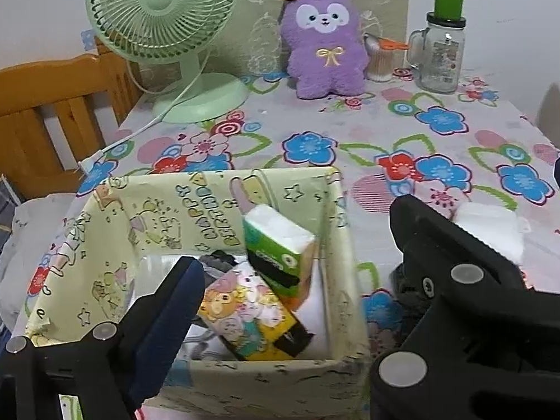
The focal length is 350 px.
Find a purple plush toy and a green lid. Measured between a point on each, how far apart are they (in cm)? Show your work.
Purple plush toy: at (321, 26), depth ≈ 54.5 cm
Green lid: at (449, 3), depth ≈ 51.1 cm
Offset across the image ≈ 22.2 cm
Depth offset = 54.5 − 51.1 = 3.4 cm
Total distance = √(offset across the image² + depth offset²) = √(22.2² + 3.4²) = 22.5 cm
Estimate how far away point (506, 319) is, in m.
0.053
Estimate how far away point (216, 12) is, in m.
0.421
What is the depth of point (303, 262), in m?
0.222
